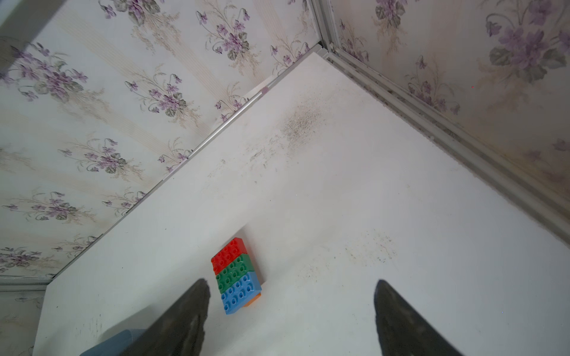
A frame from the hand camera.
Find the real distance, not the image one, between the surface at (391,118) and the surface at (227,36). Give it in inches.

roughly 16.5 in

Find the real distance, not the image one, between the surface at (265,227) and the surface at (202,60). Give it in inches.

roughly 16.3 in

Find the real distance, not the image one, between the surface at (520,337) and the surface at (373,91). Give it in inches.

roughly 15.9 in

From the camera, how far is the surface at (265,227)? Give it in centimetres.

roughly 39.1 cm

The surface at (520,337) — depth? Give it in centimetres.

roughly 21.1 cm

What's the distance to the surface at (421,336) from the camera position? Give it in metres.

roughly 0.065 m

